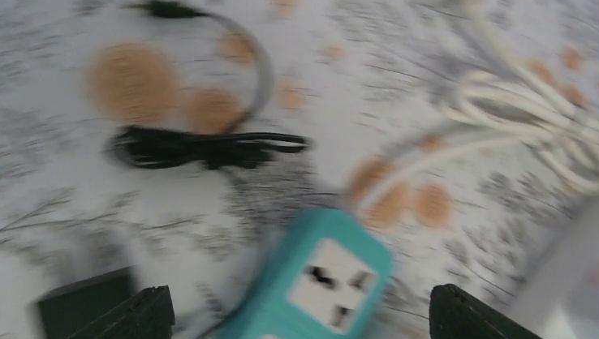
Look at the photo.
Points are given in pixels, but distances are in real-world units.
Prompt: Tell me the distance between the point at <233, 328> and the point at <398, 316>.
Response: approx. 105 millimeters

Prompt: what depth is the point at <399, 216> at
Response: approx. 216 millimeters

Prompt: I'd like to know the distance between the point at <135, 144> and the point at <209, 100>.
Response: approx. 44 millimeters

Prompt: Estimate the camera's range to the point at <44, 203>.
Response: approx. 148 millimeters

